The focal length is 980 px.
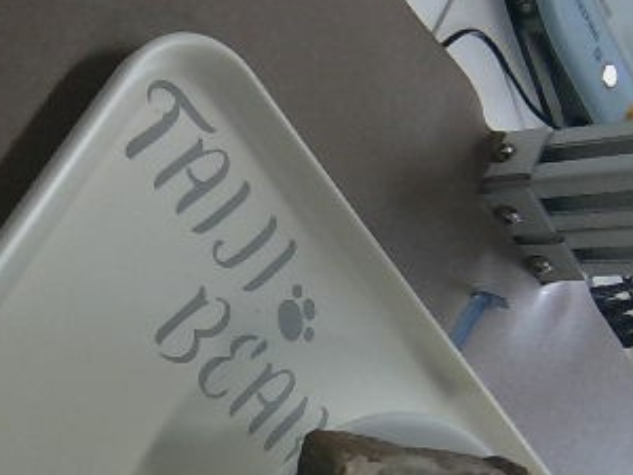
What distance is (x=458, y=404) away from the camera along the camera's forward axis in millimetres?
404

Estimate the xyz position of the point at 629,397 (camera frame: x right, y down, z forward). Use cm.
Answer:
(15.9, 8.3, 52.3)

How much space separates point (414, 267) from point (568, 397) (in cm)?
13.3

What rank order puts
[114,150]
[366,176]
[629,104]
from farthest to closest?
[629,104] → [366,176] → [114,150]

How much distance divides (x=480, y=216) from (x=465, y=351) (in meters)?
0.057

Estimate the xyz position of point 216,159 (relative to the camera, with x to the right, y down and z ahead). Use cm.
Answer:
(-3.2, -2.5, 31.6)

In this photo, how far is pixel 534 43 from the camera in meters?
0.659

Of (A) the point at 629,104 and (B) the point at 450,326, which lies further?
(A) the point at 629,104

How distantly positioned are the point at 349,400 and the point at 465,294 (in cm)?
8.2

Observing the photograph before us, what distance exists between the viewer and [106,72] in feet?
0.934

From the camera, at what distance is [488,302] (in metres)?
0.427

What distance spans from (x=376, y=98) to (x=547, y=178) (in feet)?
0.263

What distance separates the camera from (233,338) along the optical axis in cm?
31.8

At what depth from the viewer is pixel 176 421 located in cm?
29.9

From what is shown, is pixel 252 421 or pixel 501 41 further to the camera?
pixel 501 41

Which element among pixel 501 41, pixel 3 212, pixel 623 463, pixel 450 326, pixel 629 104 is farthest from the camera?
pixel 629 104

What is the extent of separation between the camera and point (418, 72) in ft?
1.308

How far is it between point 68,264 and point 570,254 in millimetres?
239

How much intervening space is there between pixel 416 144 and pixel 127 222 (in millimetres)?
146

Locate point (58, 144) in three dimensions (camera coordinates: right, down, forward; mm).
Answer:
(-72, -26, 271)

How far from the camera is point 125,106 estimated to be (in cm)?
28.5

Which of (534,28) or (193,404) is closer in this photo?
(193,404)

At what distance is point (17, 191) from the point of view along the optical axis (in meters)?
0.259
